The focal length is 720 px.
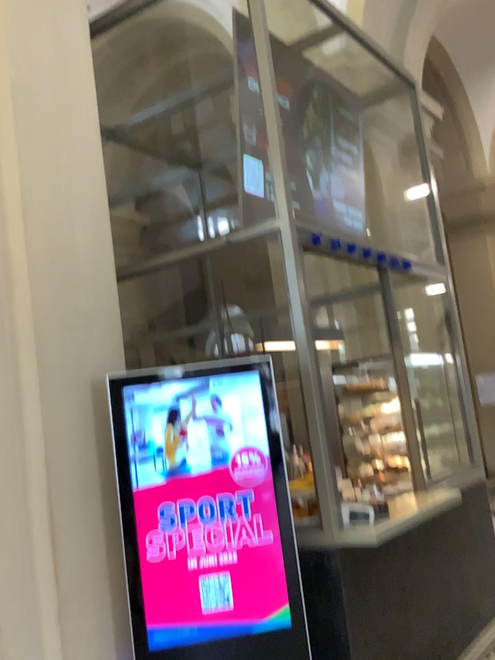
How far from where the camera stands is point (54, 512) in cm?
305

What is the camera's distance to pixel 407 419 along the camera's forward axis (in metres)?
4.48

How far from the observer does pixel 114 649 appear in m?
3.05

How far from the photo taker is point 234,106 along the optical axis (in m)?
4.33

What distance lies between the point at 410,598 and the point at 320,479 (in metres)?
0.93

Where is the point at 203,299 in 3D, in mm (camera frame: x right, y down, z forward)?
(-263, -185, 4360)

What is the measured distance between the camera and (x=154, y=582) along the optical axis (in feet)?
9.97

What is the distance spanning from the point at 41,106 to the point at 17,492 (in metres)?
1.78

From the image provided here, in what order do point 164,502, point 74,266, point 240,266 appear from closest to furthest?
point 164,502, point 74,266, point 240,266

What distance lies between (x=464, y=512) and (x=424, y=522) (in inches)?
31.6

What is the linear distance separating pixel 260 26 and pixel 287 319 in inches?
61.7

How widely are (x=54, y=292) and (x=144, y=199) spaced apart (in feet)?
4.64

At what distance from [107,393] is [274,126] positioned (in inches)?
64.7

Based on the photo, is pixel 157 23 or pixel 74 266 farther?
pixel 157 23

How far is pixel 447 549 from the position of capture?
174 inches

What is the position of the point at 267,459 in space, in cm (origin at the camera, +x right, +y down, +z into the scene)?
(9, 58, 319)

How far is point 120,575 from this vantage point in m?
3.15

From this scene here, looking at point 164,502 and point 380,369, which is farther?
point 380,369

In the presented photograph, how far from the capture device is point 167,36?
15.1 ft

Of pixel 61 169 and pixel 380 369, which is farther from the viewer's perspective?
pixel 380 369

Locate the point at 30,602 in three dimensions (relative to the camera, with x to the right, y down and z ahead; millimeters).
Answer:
(-910, 1147, 2999)

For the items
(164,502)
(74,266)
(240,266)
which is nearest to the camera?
(164,502)

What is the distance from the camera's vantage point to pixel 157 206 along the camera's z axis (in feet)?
14.6
